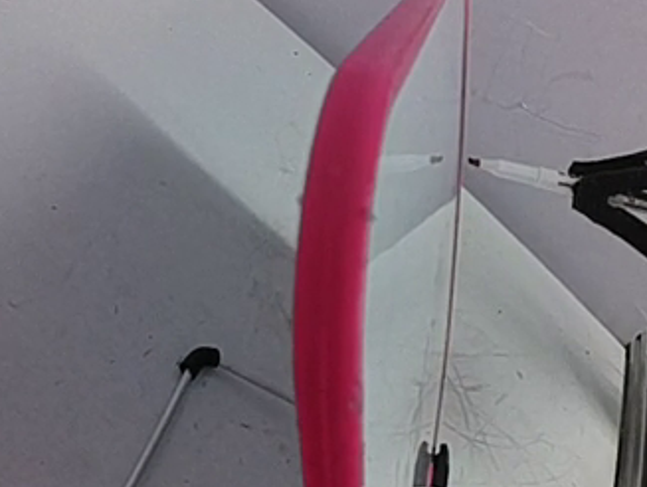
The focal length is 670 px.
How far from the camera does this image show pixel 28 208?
37.1 centimetres

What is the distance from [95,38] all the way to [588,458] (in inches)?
21.76

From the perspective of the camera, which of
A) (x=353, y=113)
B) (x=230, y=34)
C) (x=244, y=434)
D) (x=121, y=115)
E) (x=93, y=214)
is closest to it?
(x=353, y=113)

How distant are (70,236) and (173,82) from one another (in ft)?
0.73

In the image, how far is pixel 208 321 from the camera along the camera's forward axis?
0.40 metres

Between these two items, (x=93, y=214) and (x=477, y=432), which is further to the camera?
(x=477, y=432)

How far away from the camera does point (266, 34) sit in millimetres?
727

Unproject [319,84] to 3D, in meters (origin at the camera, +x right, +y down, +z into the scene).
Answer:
(-0.005, -0.173, 0.719)

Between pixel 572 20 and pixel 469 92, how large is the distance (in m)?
0.15

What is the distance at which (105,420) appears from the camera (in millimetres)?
310

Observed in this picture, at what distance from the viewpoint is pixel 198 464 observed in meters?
0.32

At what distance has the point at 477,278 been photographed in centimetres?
63.0

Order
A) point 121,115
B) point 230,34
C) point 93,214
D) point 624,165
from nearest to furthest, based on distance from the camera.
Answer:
point 624,165
point 93,214
point 121,115
point 230,34

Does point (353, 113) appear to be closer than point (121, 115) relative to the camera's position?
Yes

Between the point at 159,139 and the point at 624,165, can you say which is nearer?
the point at 624,165

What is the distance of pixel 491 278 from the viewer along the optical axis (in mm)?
648

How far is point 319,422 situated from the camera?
0.209 feet

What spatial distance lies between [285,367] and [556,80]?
19.00 inches

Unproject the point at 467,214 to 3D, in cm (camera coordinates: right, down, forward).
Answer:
(15.5, -3.1, 71.4)

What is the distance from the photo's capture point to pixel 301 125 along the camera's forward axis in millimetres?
633

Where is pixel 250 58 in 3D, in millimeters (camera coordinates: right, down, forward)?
(-75, -188, 667)

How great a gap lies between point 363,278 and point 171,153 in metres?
0.45

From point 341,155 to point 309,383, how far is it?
2.1cm
